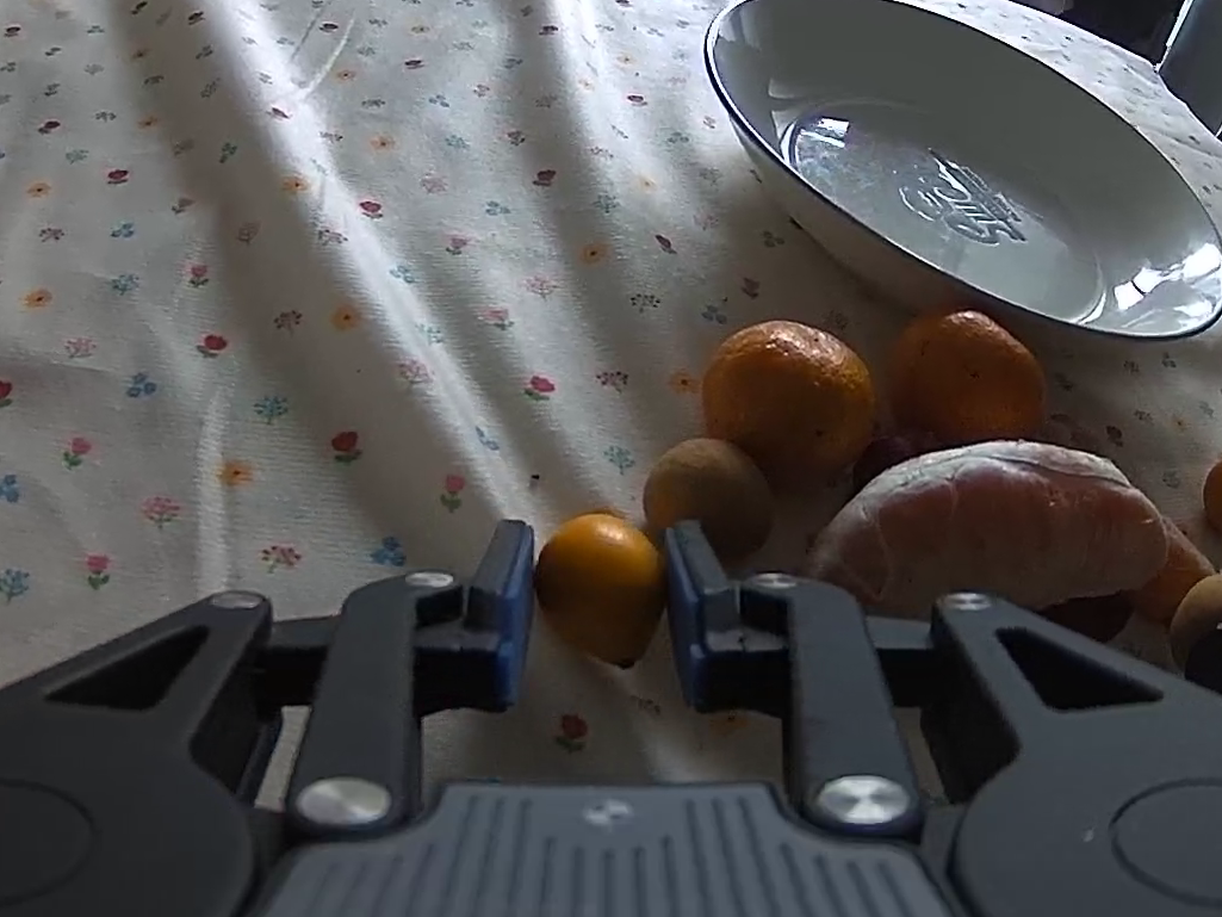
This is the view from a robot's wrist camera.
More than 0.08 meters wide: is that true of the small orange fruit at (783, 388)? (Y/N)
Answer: N
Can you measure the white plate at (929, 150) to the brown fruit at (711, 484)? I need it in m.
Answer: roughly 0.217 meters
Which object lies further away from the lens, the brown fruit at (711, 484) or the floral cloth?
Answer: the floral cloth
